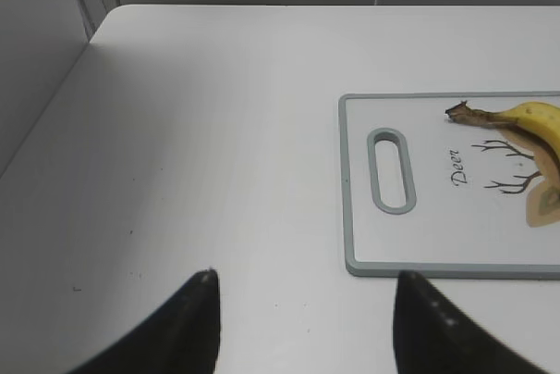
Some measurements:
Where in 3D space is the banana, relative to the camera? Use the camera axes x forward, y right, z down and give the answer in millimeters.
437, 243, -56
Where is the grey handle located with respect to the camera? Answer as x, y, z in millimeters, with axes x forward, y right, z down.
477, 91, -52
